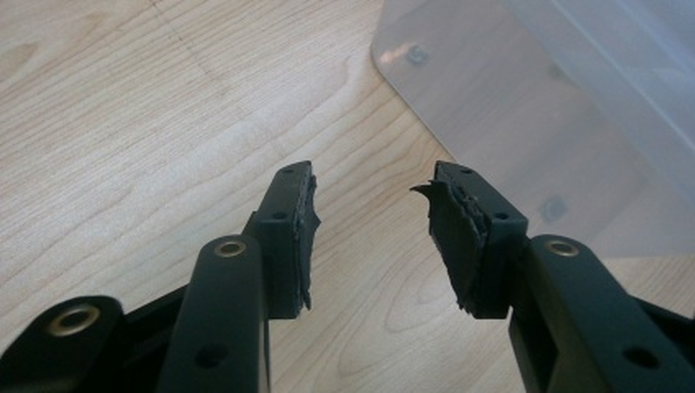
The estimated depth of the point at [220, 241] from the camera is 0.078 metres.
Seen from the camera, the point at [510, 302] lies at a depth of 0.082 metres.
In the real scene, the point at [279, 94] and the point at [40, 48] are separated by 0.123 metres, point to point.
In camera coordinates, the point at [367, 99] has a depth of 0.201 metres.
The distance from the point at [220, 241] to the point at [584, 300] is 0.071 metres.
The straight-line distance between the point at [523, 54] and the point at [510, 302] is 0.088 metres.
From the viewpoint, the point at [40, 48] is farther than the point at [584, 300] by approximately 0.122 metres.
